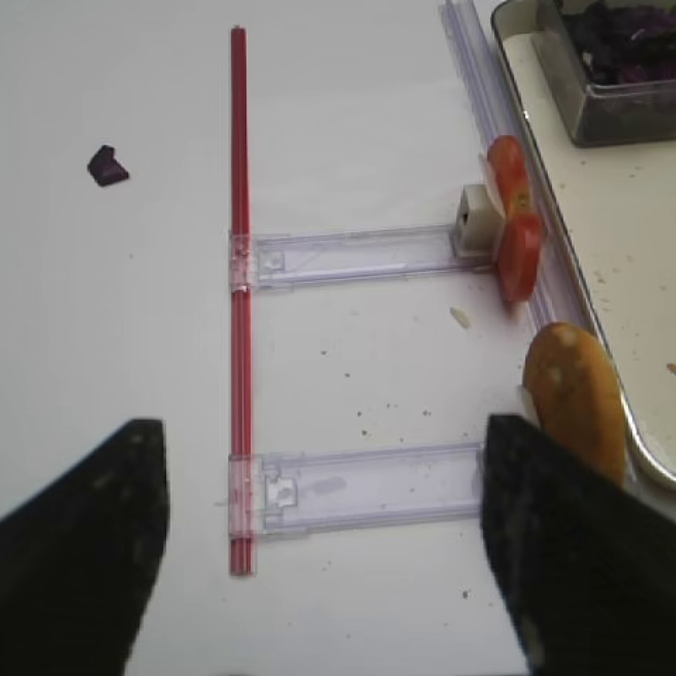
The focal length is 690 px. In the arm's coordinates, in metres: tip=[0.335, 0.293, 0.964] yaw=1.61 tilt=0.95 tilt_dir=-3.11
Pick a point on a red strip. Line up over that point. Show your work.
Red strip: pixel (242, 548)
Going straight down, the gripper lands at: (323, 637)
Offset right in the picture ≈ -0.037 m
Offset up in the picture ≈ 0.037 m
Picture right, in the arm's axes = (cos(yaw), sin(yaw)) = (cos(1.61), sin(1.61)) = (-0.039, 0.999)
Picture up, in the arm's axes = (-sin(yaw), cos(yaw)) = (-0.999, -0.039)
Move = offset right × picture right + offset up × picture up = -0.037 × (-0.039, 0.999) + 0.037 × (-0.999, -0.039) = (-0.036, -0.038) m
Goal = tip + move = (0.335, 0.293) + (-0.036, -0.038) = (0.299, 0.255) m
Distance to move = √((-0.036)² + (-0.038)²) = 0.052 m
Lined up before the move (within 0.02 m)? 0.052 ≥ 0.02, so no
